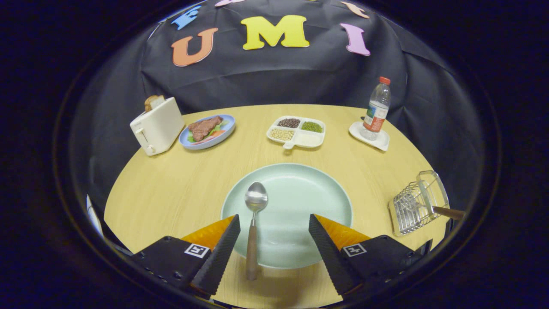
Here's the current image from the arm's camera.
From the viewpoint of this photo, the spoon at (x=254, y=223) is 7.0 inches away.
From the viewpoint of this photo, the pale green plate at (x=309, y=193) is 9.2 inches away.
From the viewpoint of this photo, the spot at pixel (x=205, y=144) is 13.4 inches away.
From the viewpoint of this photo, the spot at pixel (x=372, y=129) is 13.3 inches away.
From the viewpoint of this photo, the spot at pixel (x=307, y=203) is 8.6 inches away.
